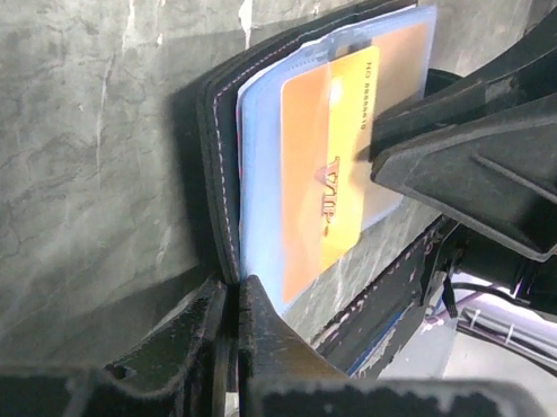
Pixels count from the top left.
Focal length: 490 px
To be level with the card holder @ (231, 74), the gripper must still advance 1.0 inches.
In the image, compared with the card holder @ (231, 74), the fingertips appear lower.
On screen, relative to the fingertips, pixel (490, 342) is lower.
